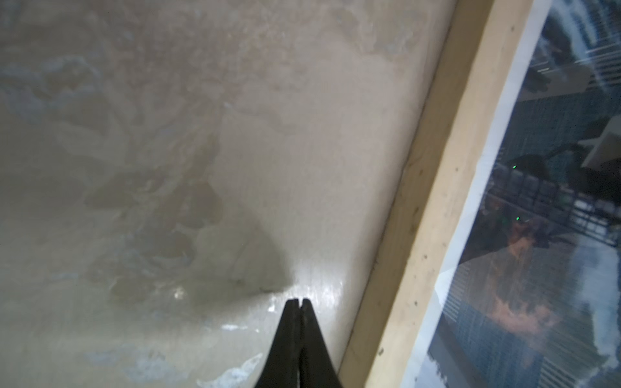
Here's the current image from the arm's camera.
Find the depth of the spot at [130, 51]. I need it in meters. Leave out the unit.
0.080
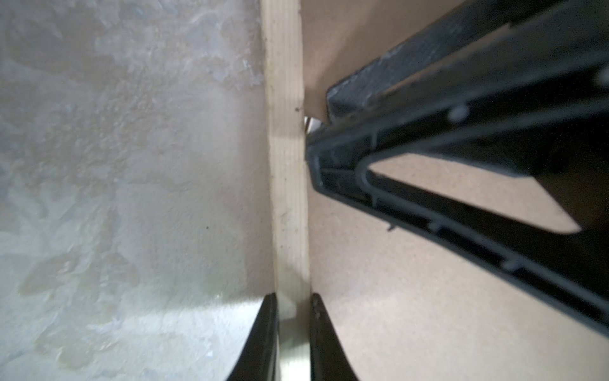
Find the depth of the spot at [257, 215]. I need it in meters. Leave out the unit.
0.102
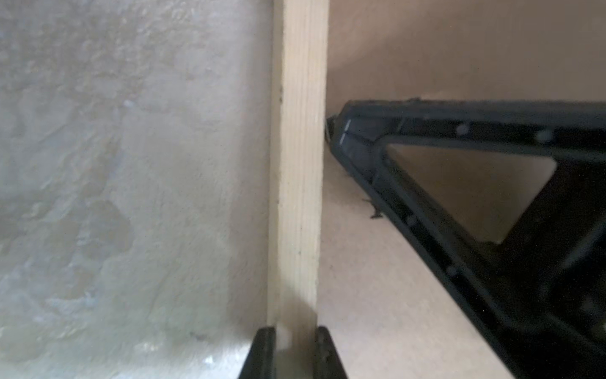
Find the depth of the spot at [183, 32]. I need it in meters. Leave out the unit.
0.093
